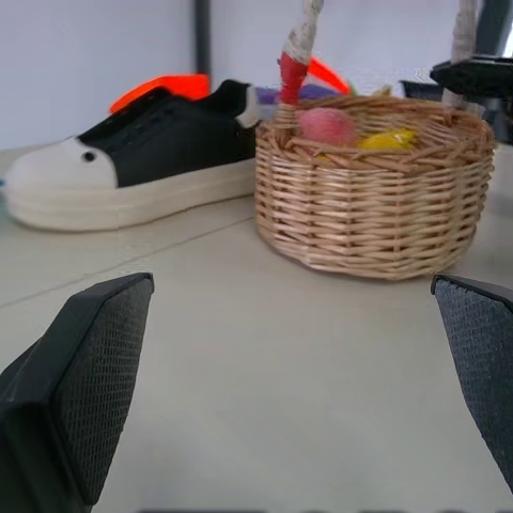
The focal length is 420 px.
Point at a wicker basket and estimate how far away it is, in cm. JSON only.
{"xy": [391, 214], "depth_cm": 28.7}
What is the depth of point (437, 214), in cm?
29.3
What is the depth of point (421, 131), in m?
0.387
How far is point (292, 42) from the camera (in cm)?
31.2
